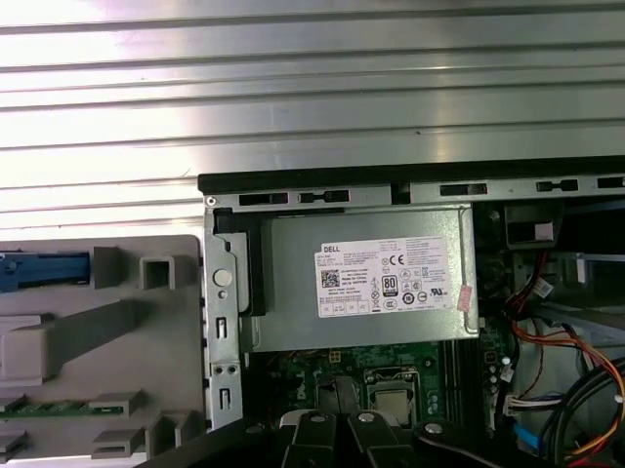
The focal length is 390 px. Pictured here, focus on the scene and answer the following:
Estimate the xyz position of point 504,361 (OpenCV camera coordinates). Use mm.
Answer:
(177, 113, 354)

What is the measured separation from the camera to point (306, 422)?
10.6cm

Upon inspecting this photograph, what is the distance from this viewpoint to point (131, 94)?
1.242 ft

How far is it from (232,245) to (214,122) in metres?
0.22

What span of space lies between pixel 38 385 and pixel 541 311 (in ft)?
1.50

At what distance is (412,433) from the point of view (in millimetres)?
104

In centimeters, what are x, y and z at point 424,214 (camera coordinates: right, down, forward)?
(6.4, -1.4, 22.3)

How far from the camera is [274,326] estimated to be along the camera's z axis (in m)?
0.22

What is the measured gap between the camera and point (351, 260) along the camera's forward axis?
0.22 metres

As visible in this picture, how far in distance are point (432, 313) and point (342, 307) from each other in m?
0.05

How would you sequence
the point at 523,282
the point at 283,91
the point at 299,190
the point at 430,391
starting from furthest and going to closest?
the point at 283,91
the point at 430,391
the point at 523,282
the point at 299,190

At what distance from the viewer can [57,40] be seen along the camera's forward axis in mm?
377

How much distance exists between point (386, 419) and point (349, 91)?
0.34 meters

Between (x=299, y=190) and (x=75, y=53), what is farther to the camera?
(x=75, y=53)

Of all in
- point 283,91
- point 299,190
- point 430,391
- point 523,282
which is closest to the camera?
point 299,190

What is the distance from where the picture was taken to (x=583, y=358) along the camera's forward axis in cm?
33.9

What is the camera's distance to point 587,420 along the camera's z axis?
37.8cm

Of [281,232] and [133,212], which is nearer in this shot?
[281,232]

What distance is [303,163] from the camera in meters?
0.38

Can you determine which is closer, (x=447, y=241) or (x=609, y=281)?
(x=447, y=241)

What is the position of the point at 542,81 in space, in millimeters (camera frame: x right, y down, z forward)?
(235, -161, 391)

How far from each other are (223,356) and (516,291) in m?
0.26

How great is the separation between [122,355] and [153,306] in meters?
0.06
